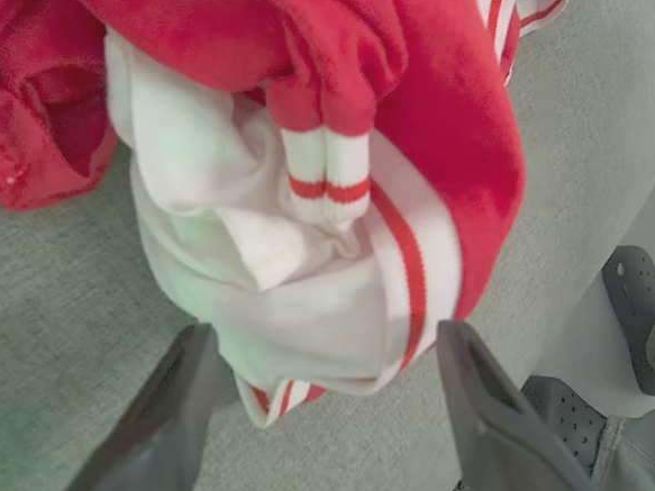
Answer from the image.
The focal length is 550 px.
What is the distance between the camera and the spot at (47, 442)? Reply in plain English.
Answer:
That's 116 mm.
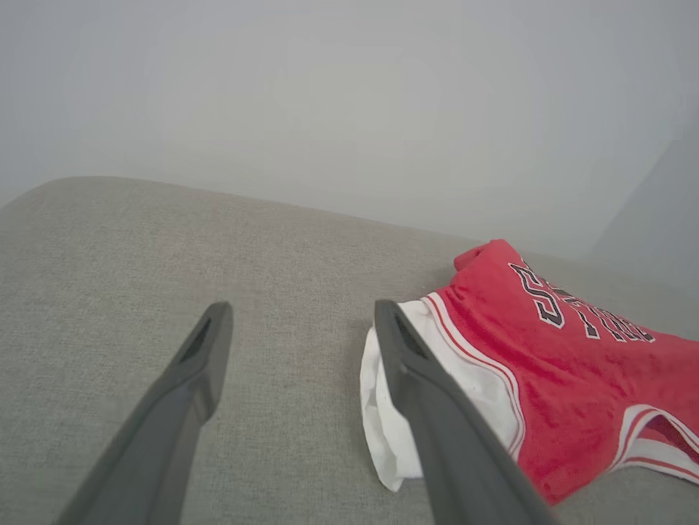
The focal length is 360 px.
What is the distance between the camera and the spot at (628, 140)? Reply in plain English.
Answer:
That's 704 mm.
